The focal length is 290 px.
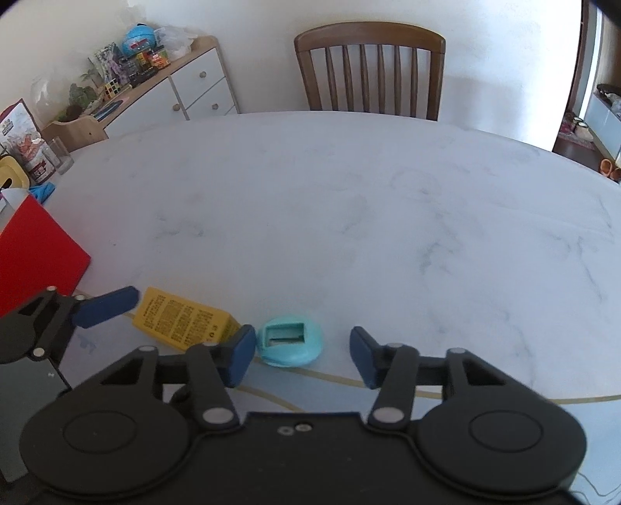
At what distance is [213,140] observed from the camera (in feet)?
1.119

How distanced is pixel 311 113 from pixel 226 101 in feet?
2.675

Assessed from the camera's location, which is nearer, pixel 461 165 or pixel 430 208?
pixel 430 208

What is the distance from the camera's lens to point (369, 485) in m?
0.038

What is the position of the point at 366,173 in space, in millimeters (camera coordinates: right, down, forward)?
(56, -85, 253)

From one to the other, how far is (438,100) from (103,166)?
0.900 metres

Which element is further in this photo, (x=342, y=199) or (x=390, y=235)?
(x=342, y=199)

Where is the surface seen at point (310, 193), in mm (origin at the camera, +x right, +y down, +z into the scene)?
(5, -63, 249)

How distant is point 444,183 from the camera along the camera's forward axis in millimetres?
231

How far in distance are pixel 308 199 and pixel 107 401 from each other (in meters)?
0.219

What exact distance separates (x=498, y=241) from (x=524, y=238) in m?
0.027

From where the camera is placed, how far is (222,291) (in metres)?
0.208

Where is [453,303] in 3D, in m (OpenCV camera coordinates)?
(0.098, 0.025, 0.172)

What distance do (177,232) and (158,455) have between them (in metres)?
0.242

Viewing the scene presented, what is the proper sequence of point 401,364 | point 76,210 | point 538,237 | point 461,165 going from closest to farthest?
point 401,364 → point 538,237 → point 461,165 → point 76,210

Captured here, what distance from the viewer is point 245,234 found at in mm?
236

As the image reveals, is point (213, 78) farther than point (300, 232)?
Yes

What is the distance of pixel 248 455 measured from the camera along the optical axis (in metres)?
0.046

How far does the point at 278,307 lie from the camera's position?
19.3cm

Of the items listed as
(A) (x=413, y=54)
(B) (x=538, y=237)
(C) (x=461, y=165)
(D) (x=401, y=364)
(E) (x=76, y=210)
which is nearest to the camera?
(D) (x=401, y=364)

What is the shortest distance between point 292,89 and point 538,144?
3.244ft

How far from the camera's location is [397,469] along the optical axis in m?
0.041

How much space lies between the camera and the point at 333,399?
0.504 ft
